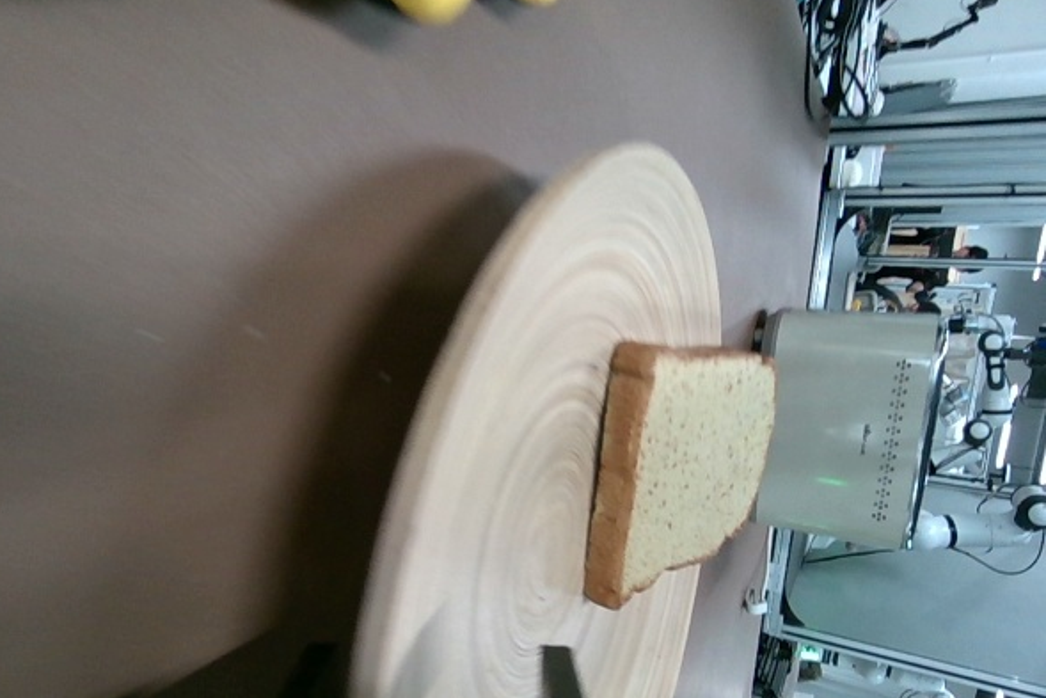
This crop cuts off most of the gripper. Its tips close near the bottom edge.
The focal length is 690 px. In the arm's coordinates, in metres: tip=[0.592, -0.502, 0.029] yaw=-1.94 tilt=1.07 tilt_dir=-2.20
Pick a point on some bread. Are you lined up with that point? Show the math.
Bread: pixel (688, 412)
Where the gripper would land if lowered straight down: (420, 674)
Error right in the image ≈ 0.182 m
Error up in the image ≈ 0.018 m
Image right, in the arm's axes = (cos(yaw), sin(yaw)) = (cos(-1.94), sin(-1.94)) = (-0.361, -0.933)
Image up, in the arm's axes = (-sin(yaw), cos(yaw)) = (0.933, -0.361)
Move = error right × image right + error up × image up = 0.182 × (-0.361, -0.933) + 0.018 × (0.933, -0.361) = (-0.049, -0.176) m
New position = tip + move = (0.592, -0.502) + (-0.049, -0.176) = (0.543, -0.678) m
Length of the move = √((-0.049)² + (-0.176)²) = 0.183 m
Lined up (within 0.02 m)? 0.183 ≥ 0.02, so no
